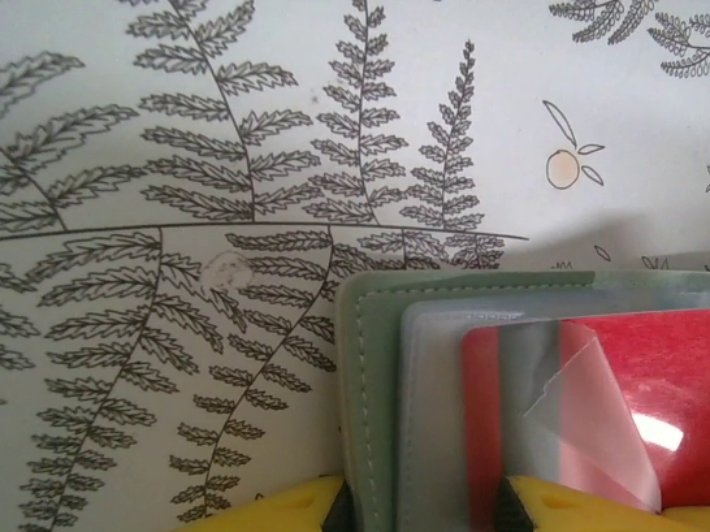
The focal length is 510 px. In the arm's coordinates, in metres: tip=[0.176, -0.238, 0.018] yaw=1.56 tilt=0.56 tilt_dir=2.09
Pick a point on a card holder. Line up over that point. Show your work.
Card holder: at (371, 392)
Spot straight below the gripper: (430, 498)
Error right in the picture: about -0.010 m
Error up in the picture: about 0.021 m
Picture right, in the arm's axes = (cos(yaw), sin(yaw)) = (cos(1.56), sin(1.56)) = (0.011, 1.000)
Picture up, in the arm's axes = (-sin(yaw), cos(yaw)) = (-1.000, 0.011)
Move = error right * picture right + error up * picture up = -0.010 * (0.011, 1.000) + 0.021 * (-1.000, 0.011) = (-0.021, -0.010) m
New position = tip + move = (0.176, -0.238) + (-0.021, -0.010) = (0.155, -0.248) m
Length of the move = sqrt((-0.021)^2 + (-0.010)^2) = 0.023 m
Already lined up (within 0.02 m)? 0.023 >= 0.02, so no
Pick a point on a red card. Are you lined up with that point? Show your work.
Red card: at (676, 392)
Spot straight below the gripper: (430, 498)
Error right in the picture: about 0.040 m
Error up in the picture: about 0.019 m
Picture right, in the arm's axes = (cos(yaw), sin(yaw)) = (cos(1.56), sin(1.56)) = (0.011, 1.000)
Picture up, in the arm's axes = (-sin(yaw), cos(yaw)) = (-1.000, 0.011)
Move = error right * picture right + error up * picture up = 0.040 * (0.011, 1.000) + 0.019 * (-1.000, 0.011) = (-0.019, 0.040) m
New position = tip + move = (0.176, -0.238) + (-0.019, 0.040) = (0.157, -0.198) m
Length of the move = sqrt((-0.019)^2 + 0.040^2) = 0.044 m
Lined up (within 0.02 m)? 0.044 >= 0.02, so no
